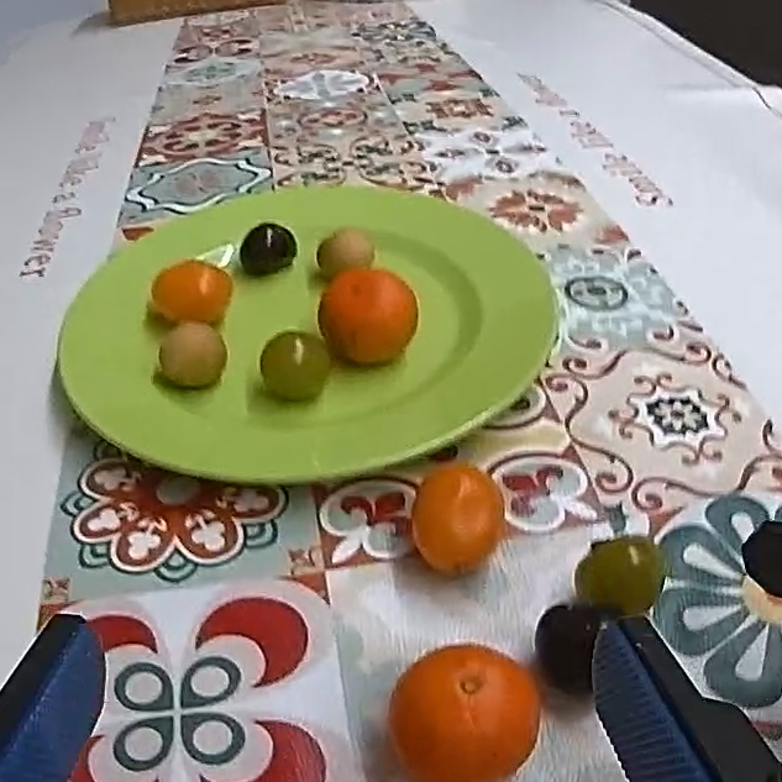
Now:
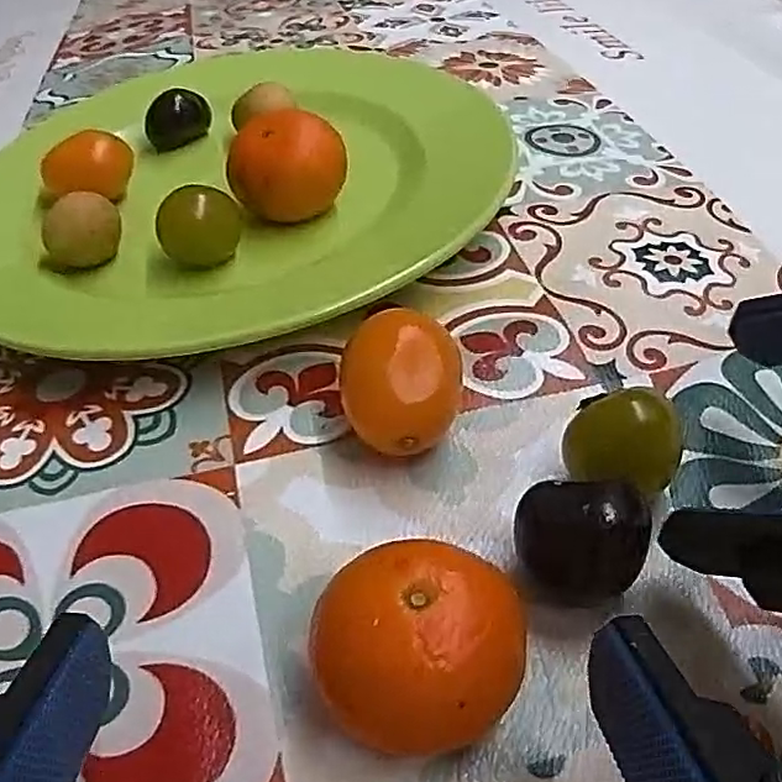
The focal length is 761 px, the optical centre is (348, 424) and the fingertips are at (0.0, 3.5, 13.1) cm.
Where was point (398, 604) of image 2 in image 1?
[455, 688]
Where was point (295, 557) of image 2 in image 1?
[372, 646]
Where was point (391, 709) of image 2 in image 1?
[441, 758]
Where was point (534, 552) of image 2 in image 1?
[548, 658]
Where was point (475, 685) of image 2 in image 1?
[503, 744]
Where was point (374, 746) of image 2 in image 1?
out of view
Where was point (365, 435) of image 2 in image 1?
[427, 555]
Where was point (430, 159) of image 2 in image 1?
[487, 316]
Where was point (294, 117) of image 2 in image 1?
[377, 276]
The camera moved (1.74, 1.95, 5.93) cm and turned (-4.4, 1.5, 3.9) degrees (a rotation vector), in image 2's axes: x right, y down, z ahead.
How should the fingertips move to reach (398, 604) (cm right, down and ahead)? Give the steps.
Match in image 1: (455, 688)
Lens distortion: too large to triangulate
Estimated depth: about 12.4 cm
Right of the camera = (x - centre x) * depth / focal length = (398 - 348) * 12.4 / 761 = 0.8 cm
Down from the camera = (y - centre y) * depth / focal length = (604 - 424) * 12.4 / 761 = 2.9 cm
From the fingertips = (right, down, depth) - fingertips = (0.8, 2.9, 12.4) - (0.0, 3.5, 13.1) = (0.8, -0.6, -0.7) cm
Is that point where the fingertips would close? yes
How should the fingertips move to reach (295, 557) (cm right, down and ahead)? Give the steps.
Match in image 1: (372, 646)
Lens distortion: small
With the camera's turn undone = (372, 646) rotated by (4.4, -1.5, -3.9) degrees = (365, 582)
Disparity in x = 365 - 295 = 70 px
Pixels from centre = 365 - 348 = 17 px
Depth = (focal length * move right - pixels from centre * move ahead) / disparity = (761 * 1.74 - 17 * 5.93) / 70 = (1324.14 - 100.81) / 70 = 1223.33 / 70 = 17.5 cm
Right of the camera = (x - centre x) * depth / focal length = (295 - 348) * 17.5 / 761 = -1.2 cm
Down from the camera = (y - centre y) * depth / focal length = (557 - 424) * 17.5 / 761 = 3.1 cm
From the fingertips = (right, down, depth) - fingertips = (-1.2, 3.1, 17.5) - (0.0, 3.5, 13.1) = (-1.2, -0.4, 4.4) cm
Is that point where the fingertips would close? no
